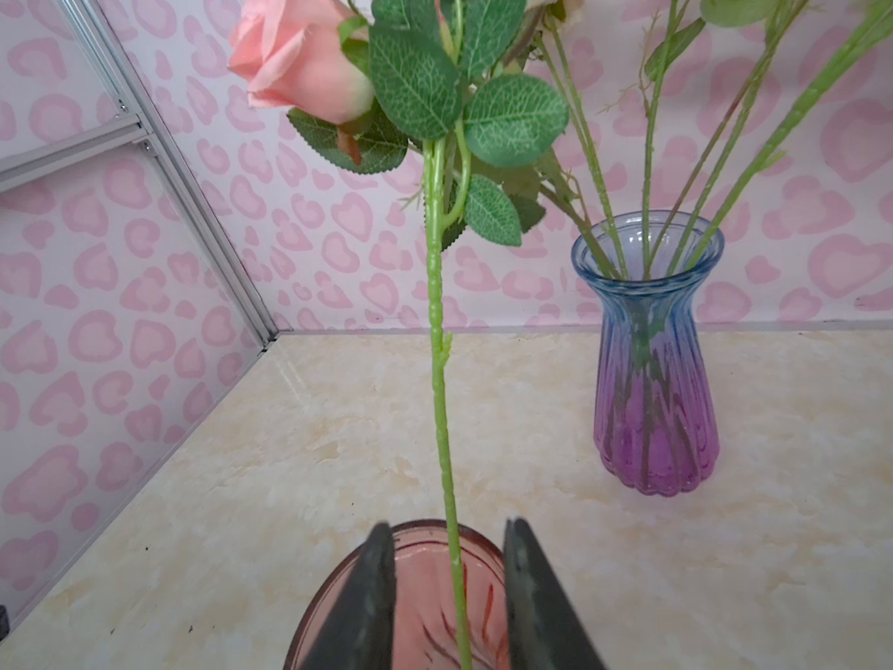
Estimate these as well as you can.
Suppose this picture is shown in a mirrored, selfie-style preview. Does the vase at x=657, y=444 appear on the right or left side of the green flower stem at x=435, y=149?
Left
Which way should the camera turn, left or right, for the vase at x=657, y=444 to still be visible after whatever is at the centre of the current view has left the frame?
Right
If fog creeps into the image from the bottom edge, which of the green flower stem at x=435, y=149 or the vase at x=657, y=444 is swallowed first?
The vase
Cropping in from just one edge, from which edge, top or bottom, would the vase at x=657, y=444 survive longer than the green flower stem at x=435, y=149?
Top
